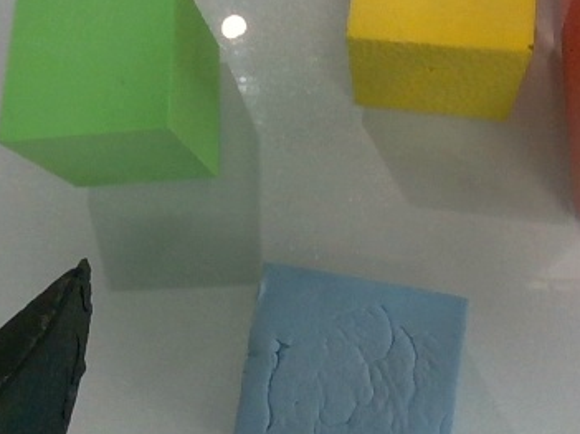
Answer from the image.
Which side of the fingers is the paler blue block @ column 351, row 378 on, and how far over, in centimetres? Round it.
Right: 1 centimetre
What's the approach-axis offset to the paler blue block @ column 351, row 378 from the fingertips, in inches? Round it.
Approx. 2 inches
